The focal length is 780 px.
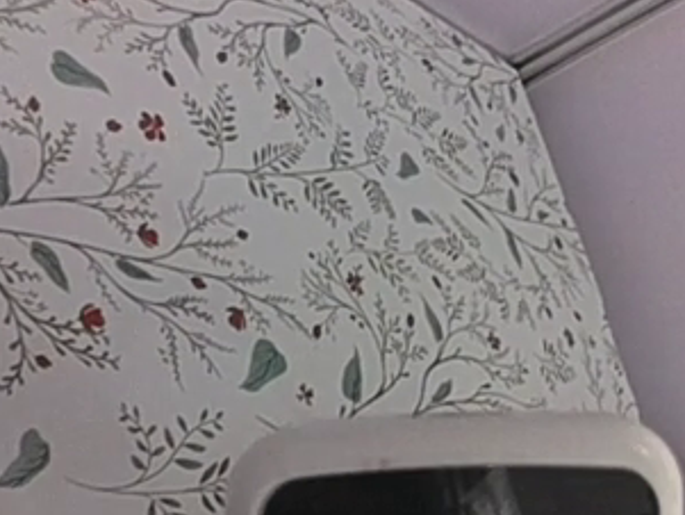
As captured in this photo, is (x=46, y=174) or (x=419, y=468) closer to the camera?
(x=419, y=468)

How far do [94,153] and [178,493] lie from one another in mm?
148

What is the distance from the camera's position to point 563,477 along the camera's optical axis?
7.8cm

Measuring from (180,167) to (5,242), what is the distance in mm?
108

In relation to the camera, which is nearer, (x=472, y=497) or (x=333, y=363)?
(x=472, y=497)

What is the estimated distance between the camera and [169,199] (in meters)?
0.354

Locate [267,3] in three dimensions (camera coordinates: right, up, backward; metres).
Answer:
(-0.052, 0.164, -0.488)

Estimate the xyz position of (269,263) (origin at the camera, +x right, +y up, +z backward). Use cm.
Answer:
(-3.6, -0.3, -38.8)

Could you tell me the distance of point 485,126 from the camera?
671 mm

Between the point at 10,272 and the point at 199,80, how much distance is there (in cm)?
16.8

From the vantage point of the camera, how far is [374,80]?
553 mm

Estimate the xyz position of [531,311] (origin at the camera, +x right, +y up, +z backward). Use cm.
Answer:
(14.5, -4.1, -58.5)

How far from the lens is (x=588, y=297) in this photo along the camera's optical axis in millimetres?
690

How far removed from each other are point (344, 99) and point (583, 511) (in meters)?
0.454

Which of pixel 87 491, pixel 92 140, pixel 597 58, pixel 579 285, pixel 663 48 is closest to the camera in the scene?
pixel 87 491

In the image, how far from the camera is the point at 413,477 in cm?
7.9

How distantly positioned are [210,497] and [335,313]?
138 millimetres

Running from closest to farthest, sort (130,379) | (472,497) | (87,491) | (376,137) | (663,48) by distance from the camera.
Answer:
(472,497), (87,491), (130,379), (376,137), (663,48)

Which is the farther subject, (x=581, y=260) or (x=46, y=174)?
(x=581, y=260)

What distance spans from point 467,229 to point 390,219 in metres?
0.098

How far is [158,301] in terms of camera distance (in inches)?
12.74

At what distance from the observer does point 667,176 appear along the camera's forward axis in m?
0.739

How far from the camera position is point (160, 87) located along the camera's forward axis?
381mm
